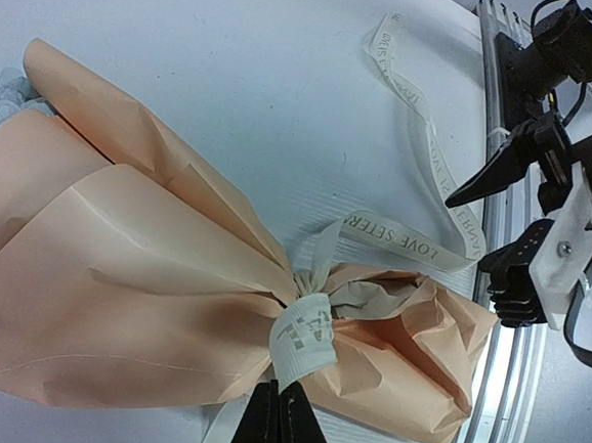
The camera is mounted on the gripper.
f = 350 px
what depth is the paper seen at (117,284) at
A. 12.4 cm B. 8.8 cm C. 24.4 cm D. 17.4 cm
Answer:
A. 12.4 cm
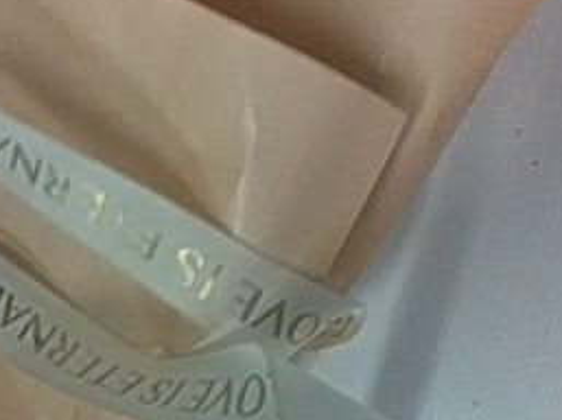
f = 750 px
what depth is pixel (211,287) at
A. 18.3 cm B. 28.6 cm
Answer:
A. 18.3 cm
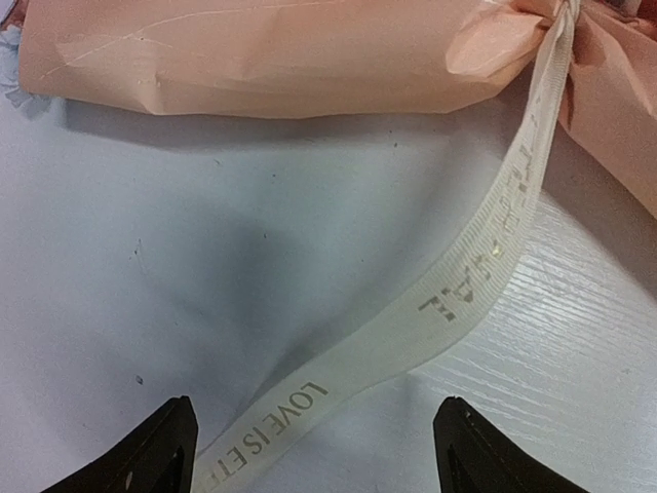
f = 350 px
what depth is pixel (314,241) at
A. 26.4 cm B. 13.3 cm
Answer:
B. 13.3 cm
